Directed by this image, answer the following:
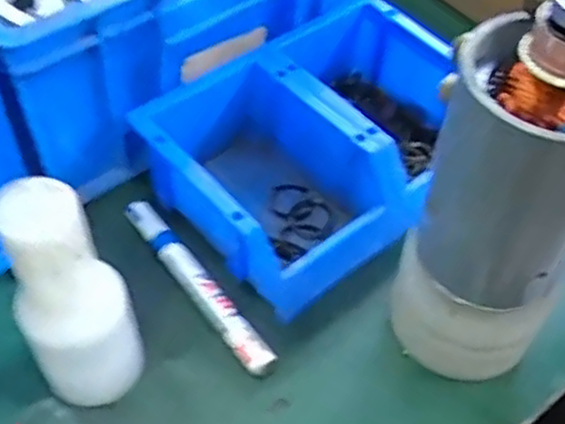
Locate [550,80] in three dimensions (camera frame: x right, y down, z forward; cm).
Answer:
(10.4, -5.1, 28.0)

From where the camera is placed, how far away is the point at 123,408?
1.341 feet

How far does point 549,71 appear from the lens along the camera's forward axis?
278 mm

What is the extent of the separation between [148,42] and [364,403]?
0.808 ft

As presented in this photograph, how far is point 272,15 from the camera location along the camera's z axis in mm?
494

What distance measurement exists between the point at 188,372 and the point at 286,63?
20.7 centimetres

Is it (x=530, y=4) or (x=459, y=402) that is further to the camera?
(x=459, y=402)

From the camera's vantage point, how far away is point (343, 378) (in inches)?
16.76

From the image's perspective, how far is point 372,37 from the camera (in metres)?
0.533

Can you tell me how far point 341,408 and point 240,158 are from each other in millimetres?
202

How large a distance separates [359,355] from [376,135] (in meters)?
0.134

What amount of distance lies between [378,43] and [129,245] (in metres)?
0.231

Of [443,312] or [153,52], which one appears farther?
[153,52]

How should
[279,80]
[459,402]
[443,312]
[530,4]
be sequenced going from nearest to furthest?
[530,4], [443,312], [459,402], [279,80]

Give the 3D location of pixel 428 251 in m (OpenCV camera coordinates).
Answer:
(0.093, 0.025, 0.459)

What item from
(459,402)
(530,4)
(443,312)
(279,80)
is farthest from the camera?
(279,80)

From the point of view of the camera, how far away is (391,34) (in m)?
0.522

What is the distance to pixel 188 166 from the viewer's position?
1.387 ft

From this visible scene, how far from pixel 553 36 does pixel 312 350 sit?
0.239 metres

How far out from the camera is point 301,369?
42.7 centimetres

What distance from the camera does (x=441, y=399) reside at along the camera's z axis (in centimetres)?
42.0

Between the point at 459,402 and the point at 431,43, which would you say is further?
the point at 431,43

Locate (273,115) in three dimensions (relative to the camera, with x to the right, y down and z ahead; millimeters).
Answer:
(-6, -65, 494)
